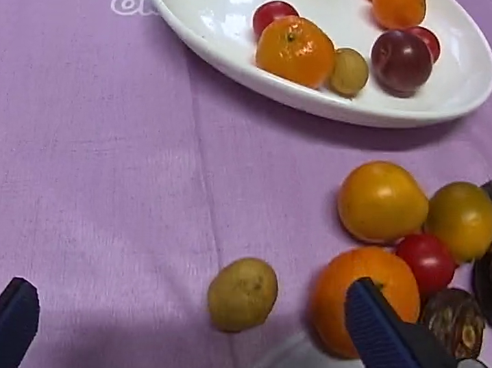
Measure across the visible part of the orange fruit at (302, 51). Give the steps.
Physical size ~ 4.2 cm
Endpoints: (260, 36), (334, 63)
Size in the image = sqrt((334 - 260)**2 + (63 - 36)**2) = 79 px
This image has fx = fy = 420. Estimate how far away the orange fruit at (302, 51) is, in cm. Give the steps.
Distance from the camera = focal length * physical size / size in the image = 420 * 4.2 / 79 = 22.3 cm
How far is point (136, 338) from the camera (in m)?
0.15
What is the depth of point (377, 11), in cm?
27.9
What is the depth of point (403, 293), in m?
0.14
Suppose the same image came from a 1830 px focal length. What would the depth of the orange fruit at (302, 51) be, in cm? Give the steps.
Distance from the camera = focal length * physical size / size in the image = 1830 * 4.2 / 79 = 97.3 cm
